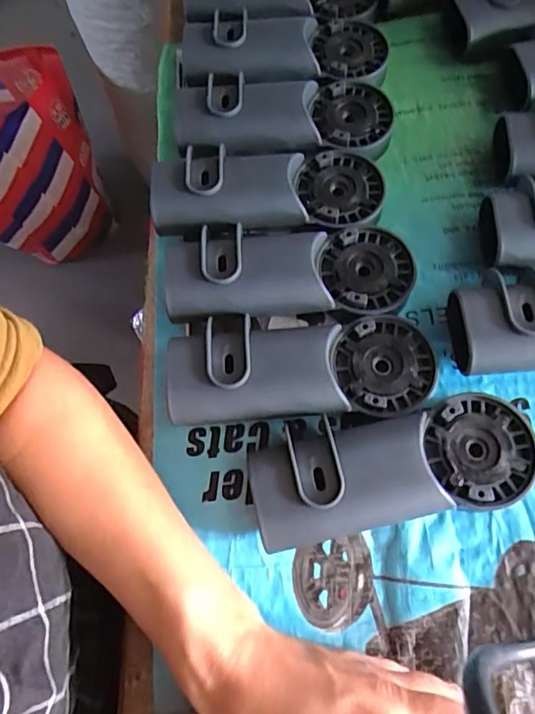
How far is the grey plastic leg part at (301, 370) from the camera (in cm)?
32.1
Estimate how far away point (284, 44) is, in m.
0.398
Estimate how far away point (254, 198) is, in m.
0.353
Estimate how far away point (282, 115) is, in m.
0.375
